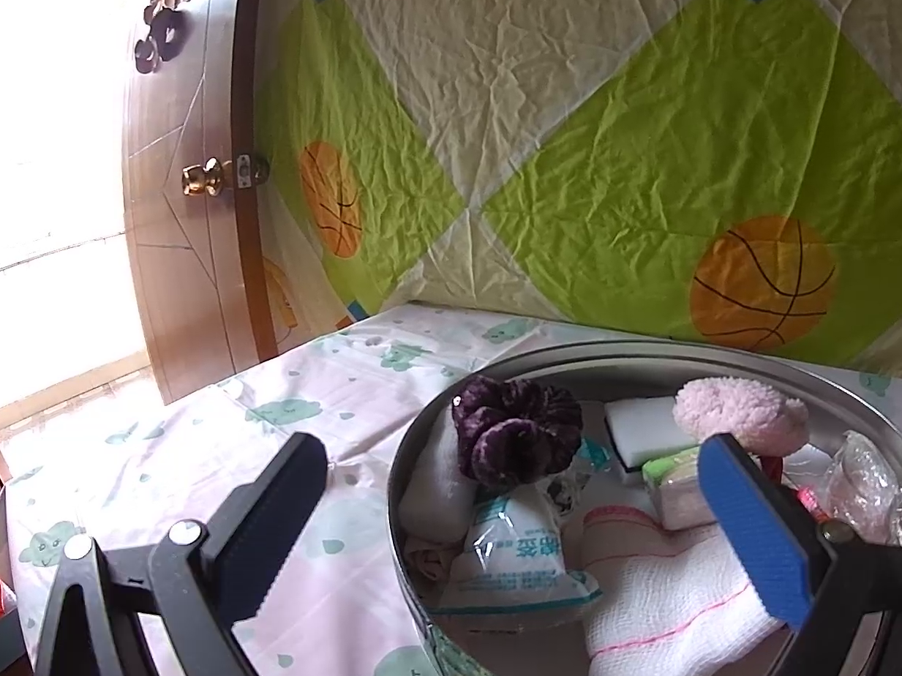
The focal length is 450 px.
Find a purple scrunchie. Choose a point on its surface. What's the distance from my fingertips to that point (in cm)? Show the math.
Where the fingertips would meet: pixel (509, 425), depth ≈ 13.1 cm
Purple scrunchie: pixel (517, 428), depth ≈ 17.5 cm
Ahead = object depth - fingertip depth = 17.5 - 13.1 = 4.4 cm
Right of the fingertips ≈ 0.3 cm
Down from the fingertips ≈ 1.3 cm
Straight-line distance = √(ahead² + right² + down²) = √(4.4² + 0.3² + 1.3²) = 4.6 cm
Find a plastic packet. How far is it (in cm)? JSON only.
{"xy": [509, 576], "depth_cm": 14.5}
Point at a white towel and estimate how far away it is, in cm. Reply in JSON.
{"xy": [436, 507], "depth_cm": 17.0}
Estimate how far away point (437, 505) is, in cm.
17.0
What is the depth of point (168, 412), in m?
0.307
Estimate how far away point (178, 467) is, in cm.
24.5
